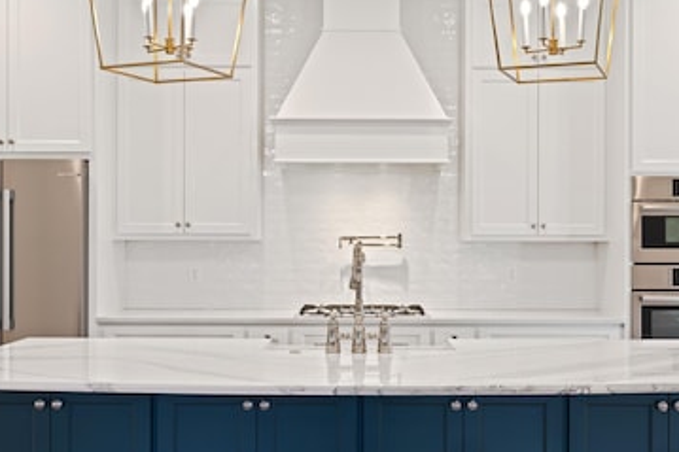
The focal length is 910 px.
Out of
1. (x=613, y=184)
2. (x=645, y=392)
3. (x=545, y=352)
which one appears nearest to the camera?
(x=645, y=392)

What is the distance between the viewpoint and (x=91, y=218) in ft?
16.8

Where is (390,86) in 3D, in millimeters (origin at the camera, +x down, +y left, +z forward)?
(-813, -298, 5279)

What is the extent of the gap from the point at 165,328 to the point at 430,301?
5.47 ft

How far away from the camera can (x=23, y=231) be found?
5.05 meters

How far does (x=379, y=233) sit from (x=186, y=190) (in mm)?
1238

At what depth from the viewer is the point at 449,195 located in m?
5.74

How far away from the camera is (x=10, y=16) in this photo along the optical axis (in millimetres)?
5213

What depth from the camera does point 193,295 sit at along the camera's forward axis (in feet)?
19.0

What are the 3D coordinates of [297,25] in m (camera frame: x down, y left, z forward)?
(-1.26, 0.26, 5.72)

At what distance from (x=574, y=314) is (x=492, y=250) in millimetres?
684

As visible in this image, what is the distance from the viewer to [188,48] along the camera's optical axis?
263 cm

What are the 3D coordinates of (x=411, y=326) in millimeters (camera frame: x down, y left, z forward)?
(573, -411, 5150)

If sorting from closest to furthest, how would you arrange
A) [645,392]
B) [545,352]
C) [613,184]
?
[645,392] → [545,352] → [613,184]

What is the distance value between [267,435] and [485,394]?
745 mm

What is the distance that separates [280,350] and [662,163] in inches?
106

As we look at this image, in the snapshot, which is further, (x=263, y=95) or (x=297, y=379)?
(x=263, y=95)

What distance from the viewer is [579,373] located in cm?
299

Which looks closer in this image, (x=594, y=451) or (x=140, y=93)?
(x=594, y=451)

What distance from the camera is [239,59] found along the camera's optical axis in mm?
5414

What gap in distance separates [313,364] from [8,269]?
8.22 feet

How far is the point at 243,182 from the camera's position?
17.9ft
